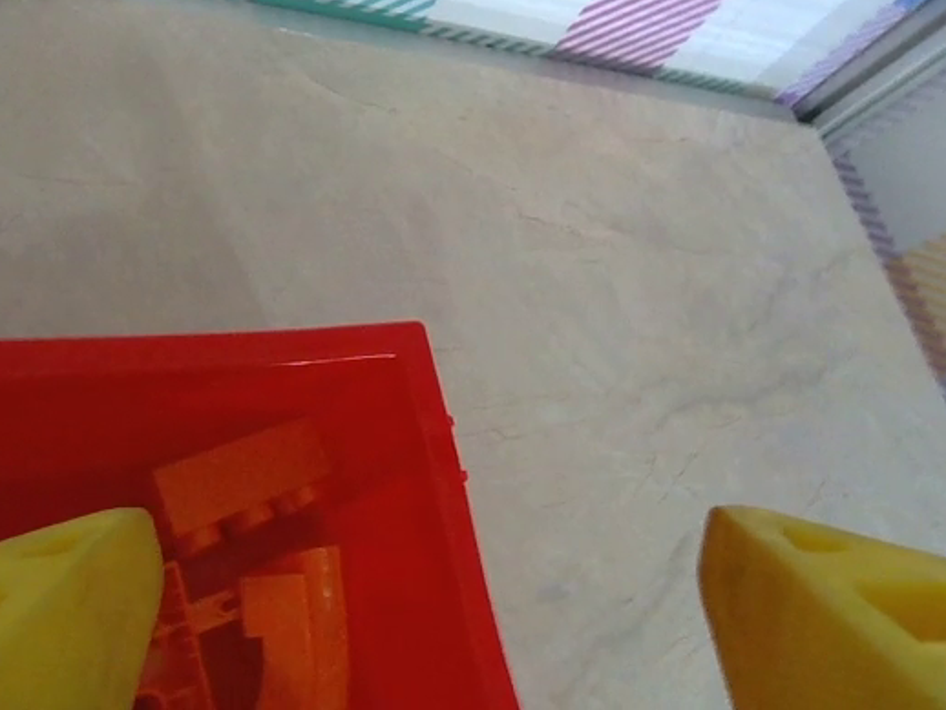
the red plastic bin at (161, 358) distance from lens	16.0 cm
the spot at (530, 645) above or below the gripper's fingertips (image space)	below
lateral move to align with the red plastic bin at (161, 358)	left by 5.9 cm
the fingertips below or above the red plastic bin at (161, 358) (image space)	below
